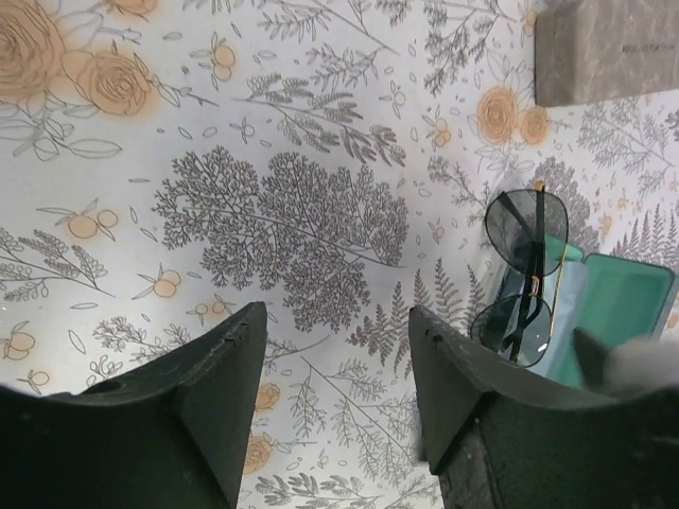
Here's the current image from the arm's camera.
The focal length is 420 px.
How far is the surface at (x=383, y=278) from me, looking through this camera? about 28 centimetres
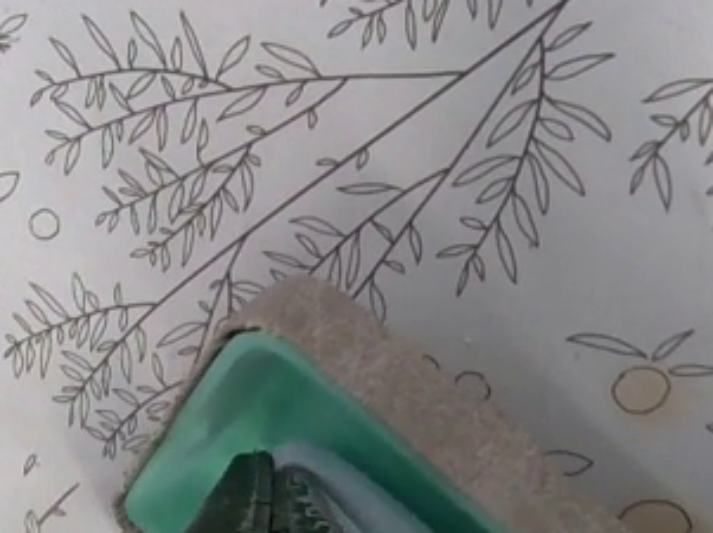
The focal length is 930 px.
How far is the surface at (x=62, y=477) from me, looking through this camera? about 18 centimetres
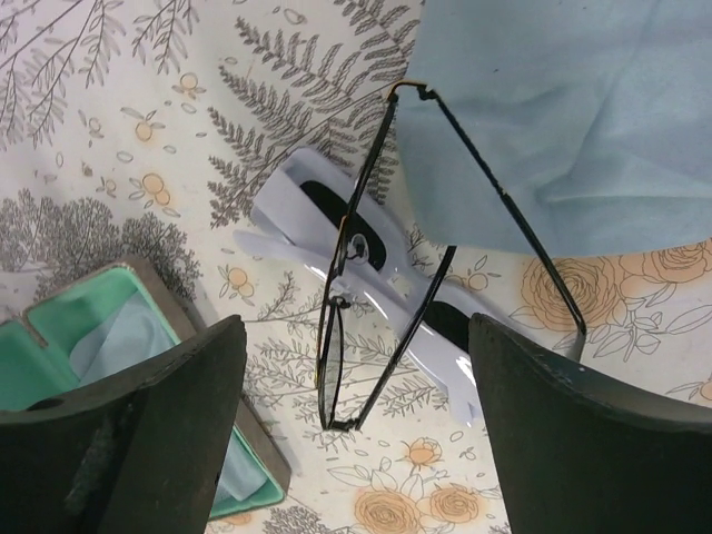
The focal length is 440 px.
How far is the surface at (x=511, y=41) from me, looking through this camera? about 15 centimetres
